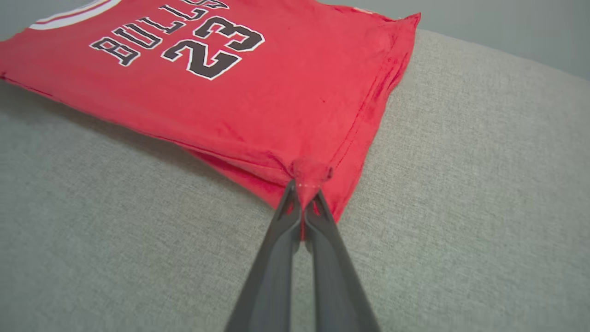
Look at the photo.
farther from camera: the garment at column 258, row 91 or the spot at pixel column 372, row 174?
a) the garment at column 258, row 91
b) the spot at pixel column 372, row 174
a

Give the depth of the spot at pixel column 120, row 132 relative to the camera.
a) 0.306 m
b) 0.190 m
b

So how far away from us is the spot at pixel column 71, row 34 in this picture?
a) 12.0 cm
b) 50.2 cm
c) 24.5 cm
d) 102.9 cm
c

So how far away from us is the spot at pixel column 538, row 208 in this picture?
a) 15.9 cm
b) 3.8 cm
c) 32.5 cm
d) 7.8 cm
a

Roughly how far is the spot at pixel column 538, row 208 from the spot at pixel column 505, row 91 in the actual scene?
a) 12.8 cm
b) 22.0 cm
a

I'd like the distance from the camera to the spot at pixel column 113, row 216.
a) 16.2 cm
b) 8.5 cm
a

